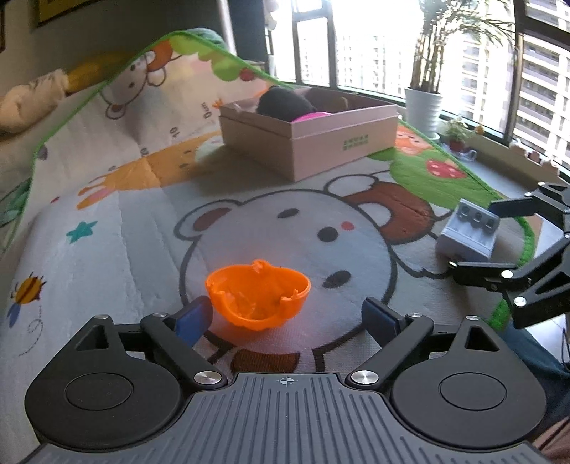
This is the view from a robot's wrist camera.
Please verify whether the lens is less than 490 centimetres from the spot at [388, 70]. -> Yes
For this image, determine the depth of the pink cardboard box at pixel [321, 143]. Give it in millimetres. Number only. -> 287
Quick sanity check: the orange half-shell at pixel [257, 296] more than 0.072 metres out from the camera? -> Yes
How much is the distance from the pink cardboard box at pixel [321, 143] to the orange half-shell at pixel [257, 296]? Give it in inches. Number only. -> 8.1
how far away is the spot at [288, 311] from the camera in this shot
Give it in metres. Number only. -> 0.135
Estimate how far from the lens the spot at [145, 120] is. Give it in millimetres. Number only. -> 603
